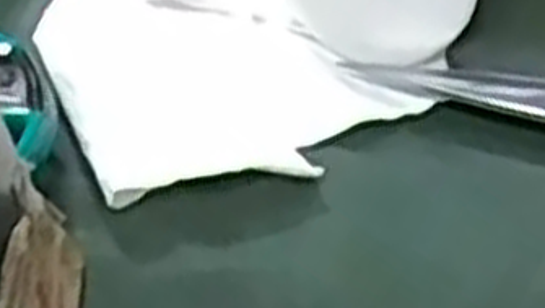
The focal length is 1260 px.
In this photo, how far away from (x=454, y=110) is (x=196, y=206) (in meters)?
0.079

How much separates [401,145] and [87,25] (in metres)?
0.100

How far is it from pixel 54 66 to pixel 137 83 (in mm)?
27

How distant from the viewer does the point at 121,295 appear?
0.329m

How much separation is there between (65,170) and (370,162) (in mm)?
85

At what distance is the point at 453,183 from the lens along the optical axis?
1.137 ft

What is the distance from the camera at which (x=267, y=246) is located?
0.334 metres

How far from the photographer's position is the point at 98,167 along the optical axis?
34.6cm

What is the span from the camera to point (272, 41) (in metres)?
0.373

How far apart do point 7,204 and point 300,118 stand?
0.099 metres

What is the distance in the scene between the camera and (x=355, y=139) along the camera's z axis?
0.356m

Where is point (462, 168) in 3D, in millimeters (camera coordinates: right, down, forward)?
(53, 4, 350)

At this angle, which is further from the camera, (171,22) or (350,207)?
(171,22)

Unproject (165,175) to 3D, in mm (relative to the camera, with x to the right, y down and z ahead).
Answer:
(-29, 6, 341)

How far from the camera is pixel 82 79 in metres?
0.362

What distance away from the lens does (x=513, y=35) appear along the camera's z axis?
374 mm

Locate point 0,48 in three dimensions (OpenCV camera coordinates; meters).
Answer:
(-0.075, -0.029, 0.354)

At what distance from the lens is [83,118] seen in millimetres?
355

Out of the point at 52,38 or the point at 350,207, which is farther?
the point at 52,38
